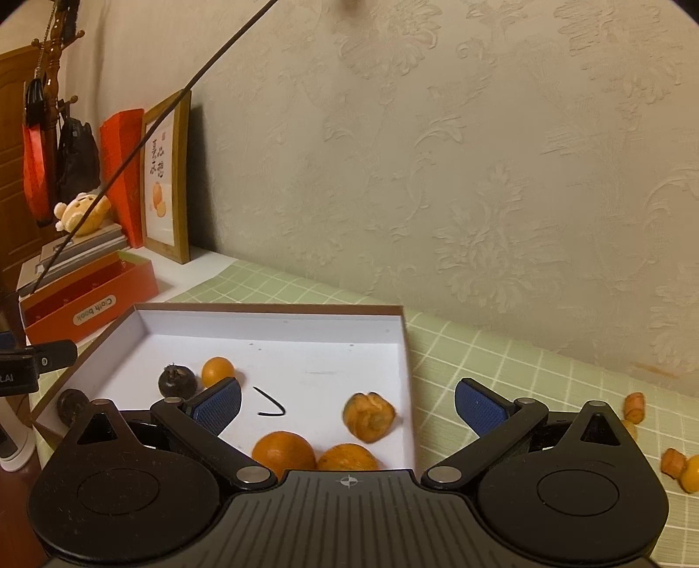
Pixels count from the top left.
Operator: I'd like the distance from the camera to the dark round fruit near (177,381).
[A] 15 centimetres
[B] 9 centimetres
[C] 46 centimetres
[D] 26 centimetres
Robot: D
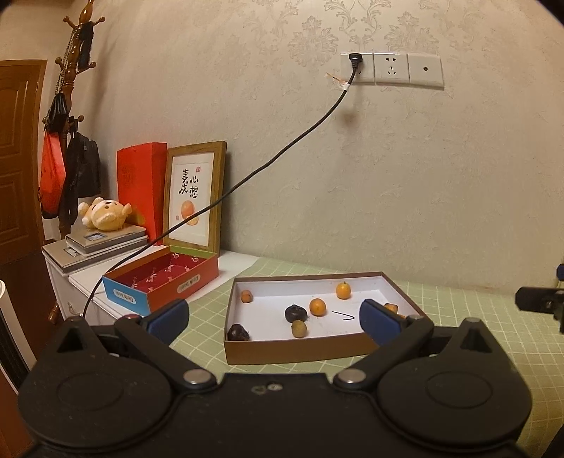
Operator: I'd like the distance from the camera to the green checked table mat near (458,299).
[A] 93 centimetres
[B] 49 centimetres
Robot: B
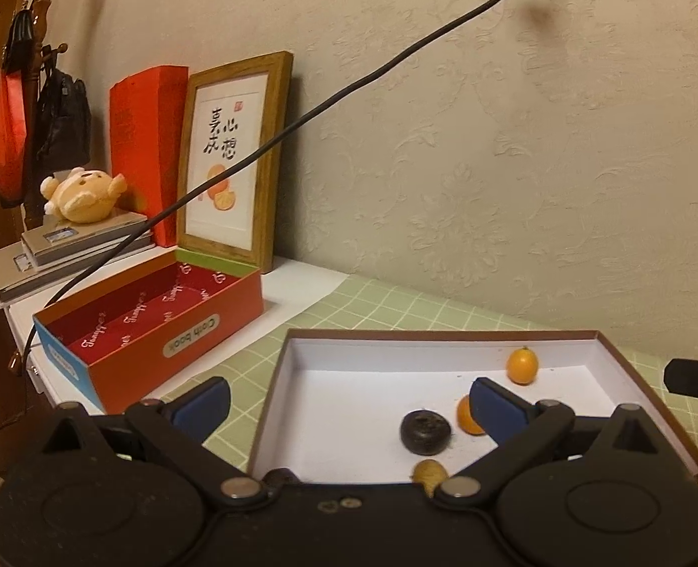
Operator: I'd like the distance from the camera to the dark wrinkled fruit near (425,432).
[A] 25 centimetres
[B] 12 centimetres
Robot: A
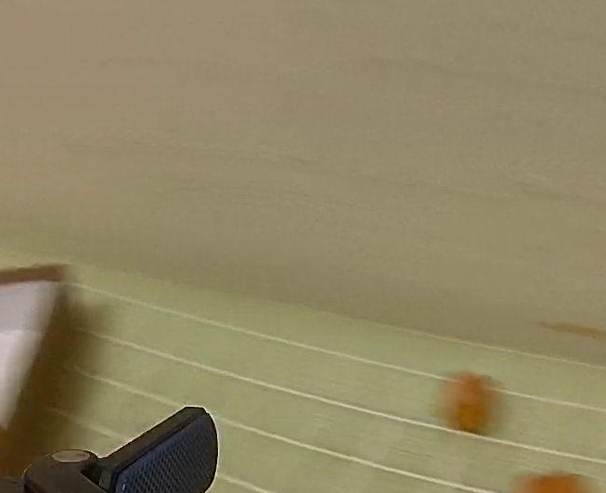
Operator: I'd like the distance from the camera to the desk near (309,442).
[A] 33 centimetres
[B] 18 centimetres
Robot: A
